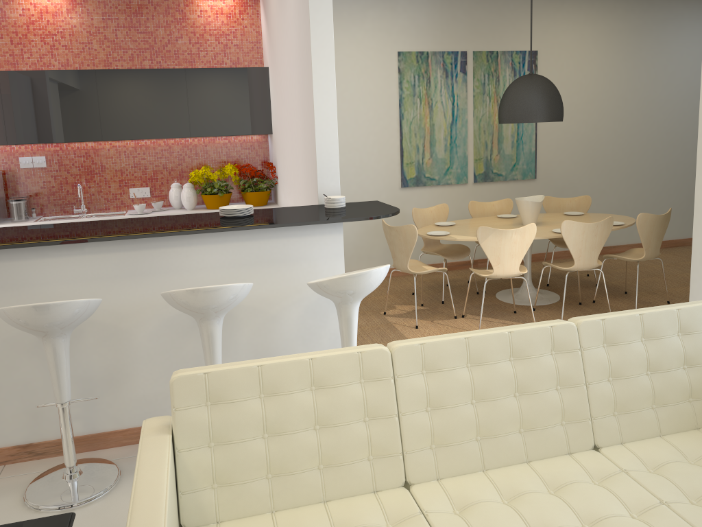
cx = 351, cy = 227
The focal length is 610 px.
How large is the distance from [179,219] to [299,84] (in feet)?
4.68

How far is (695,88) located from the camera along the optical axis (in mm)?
7768

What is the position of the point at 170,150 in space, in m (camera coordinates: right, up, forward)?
(-1.86, 0.79, 6.24)

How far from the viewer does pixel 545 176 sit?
7398mm

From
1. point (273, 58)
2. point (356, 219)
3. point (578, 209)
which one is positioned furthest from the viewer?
point (578, 209)

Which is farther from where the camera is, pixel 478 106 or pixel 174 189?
pixel 478 106

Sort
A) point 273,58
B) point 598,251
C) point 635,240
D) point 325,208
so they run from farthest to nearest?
point 635,240 → point 273,58 → point 598,251 → point 325,208

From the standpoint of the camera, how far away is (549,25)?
7.12 metres

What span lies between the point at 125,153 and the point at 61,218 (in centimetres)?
88

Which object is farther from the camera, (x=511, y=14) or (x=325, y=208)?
(x=511, y=14)

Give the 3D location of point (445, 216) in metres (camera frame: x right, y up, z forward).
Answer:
(0.99, 0.12, 6.40)

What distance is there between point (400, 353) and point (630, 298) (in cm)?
442

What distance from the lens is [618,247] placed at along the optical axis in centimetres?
781

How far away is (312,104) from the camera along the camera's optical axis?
162 inches

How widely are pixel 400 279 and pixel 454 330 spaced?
182 centimetres

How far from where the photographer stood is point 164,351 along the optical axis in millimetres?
3425

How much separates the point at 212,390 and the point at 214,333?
1.04 metres

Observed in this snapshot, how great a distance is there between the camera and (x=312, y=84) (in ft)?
13.3

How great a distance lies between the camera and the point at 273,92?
5864 mm

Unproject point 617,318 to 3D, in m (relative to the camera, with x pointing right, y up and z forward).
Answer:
(1.08, -0.37, 2.47)

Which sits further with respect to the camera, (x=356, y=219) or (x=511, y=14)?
(x=511, y=14)

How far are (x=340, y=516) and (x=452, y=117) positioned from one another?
5539mm

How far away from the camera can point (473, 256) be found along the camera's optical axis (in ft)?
21.6
